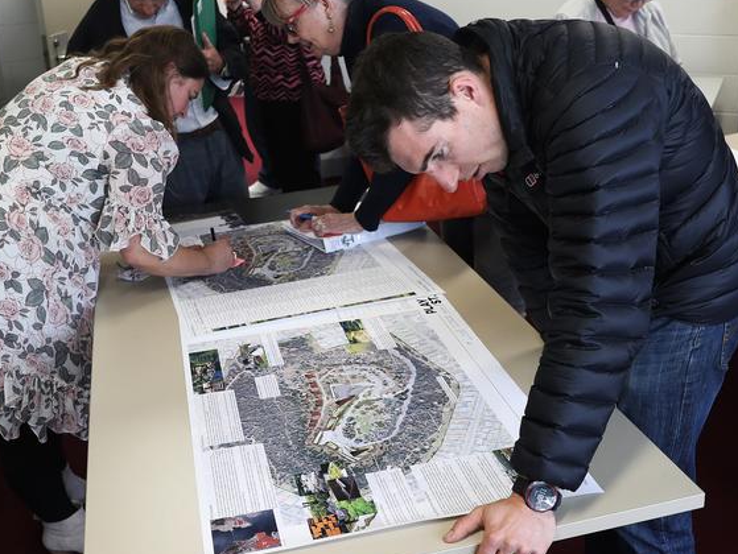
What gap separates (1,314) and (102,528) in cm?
76

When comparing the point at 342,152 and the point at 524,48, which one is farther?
the point at 342,152

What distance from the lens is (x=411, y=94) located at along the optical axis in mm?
1103

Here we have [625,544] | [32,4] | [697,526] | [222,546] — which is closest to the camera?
[222,546]

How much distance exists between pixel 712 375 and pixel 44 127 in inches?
49.9

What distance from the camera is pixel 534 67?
1.15m

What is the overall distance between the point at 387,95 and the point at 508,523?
1.77ft

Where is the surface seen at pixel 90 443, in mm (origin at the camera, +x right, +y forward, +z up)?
(-401, 1305, -240)

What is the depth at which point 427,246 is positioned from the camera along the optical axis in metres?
1.95

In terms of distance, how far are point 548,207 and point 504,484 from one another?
0.37 metres

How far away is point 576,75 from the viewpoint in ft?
3.65

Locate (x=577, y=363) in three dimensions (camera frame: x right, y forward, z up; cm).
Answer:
(25, 110, -11)

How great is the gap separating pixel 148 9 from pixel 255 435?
183 centimetres

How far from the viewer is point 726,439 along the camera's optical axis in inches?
102

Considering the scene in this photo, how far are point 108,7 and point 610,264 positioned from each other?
2149 millimetres

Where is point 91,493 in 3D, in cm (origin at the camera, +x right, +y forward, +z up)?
(-37, 120, -29)

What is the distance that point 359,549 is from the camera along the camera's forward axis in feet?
3.53

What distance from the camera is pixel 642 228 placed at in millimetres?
1101

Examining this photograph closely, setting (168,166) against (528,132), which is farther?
(168,166)

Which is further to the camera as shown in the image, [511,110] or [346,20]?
[346,20]

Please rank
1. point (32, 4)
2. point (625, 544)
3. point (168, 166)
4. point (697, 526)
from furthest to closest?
point (32, 4) → point (697, 526) → point (168, 166) → point (625, 544)

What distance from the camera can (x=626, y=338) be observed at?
112 cm

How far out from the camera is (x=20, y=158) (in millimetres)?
1713
